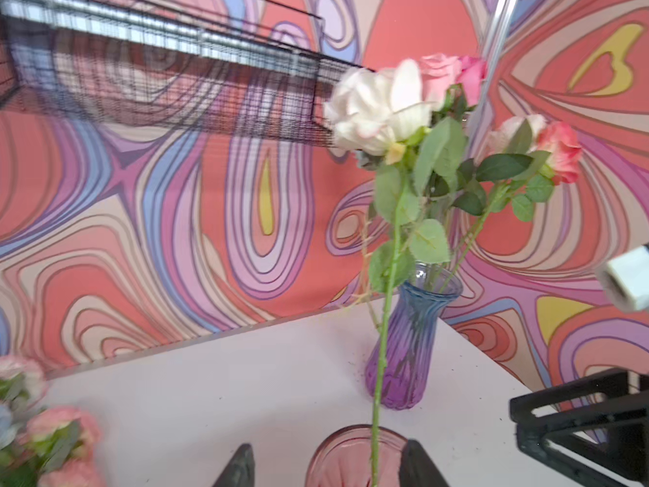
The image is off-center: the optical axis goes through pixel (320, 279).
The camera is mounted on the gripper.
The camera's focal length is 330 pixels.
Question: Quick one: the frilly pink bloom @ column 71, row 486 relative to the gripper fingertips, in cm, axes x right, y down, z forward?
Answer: (-25.9, 14.9, 23.9)

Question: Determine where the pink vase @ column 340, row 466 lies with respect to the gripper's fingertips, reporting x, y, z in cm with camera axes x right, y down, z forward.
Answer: (1.2, 8.0, 14.8)

